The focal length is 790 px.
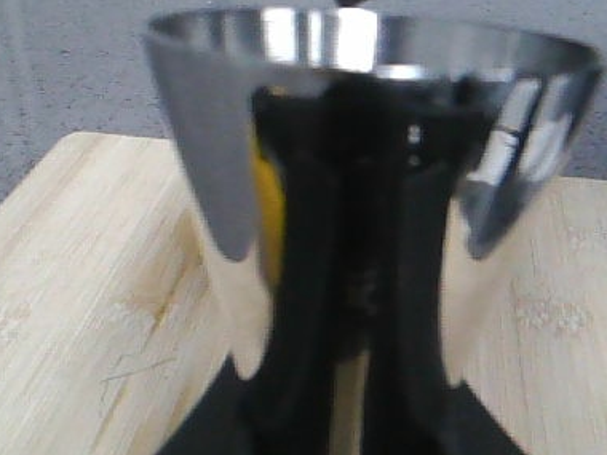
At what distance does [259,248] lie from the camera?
0.072m

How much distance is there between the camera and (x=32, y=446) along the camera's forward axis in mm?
196

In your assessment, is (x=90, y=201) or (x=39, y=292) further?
(x=90, y=201)

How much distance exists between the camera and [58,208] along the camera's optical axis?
10.99 inches

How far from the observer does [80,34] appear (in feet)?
1.518

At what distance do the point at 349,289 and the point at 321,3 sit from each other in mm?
472

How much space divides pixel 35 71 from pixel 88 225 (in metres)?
0.183

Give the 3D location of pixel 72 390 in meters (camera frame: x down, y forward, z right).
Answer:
(0.042, 0.211, -0.059)

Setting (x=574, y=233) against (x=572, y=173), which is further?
(x=572, y=173)

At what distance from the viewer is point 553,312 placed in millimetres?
238

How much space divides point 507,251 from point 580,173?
116mm

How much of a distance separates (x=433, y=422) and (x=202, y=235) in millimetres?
180

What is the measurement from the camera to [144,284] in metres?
0.246

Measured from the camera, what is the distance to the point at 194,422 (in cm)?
8.6

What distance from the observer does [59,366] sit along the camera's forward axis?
0.217 meters

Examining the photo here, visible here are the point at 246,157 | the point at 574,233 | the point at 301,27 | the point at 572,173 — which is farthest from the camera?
the point at 572,173

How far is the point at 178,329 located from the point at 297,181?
6.78 inches

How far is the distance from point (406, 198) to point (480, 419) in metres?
0.033

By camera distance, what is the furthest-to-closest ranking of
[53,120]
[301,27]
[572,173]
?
[53,120] > [572,173] > [301,27]

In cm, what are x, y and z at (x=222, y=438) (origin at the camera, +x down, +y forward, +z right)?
(2.2, 8.5, -0.8)

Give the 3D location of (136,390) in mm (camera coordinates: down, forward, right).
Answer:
(42, 211, -43)

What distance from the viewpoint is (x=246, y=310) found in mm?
78

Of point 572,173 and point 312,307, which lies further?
point 572,173
